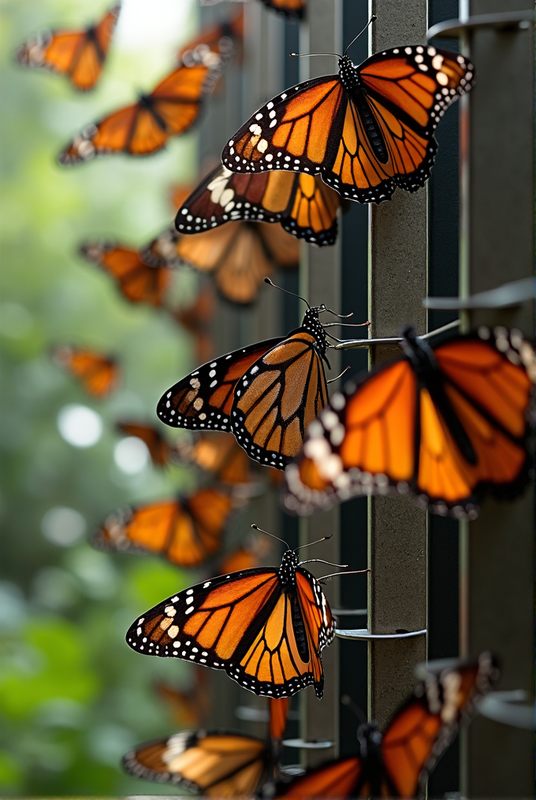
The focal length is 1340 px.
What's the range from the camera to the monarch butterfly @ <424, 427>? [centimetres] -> 44.0 cm
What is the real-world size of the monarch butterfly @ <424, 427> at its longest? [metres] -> 0.088 m
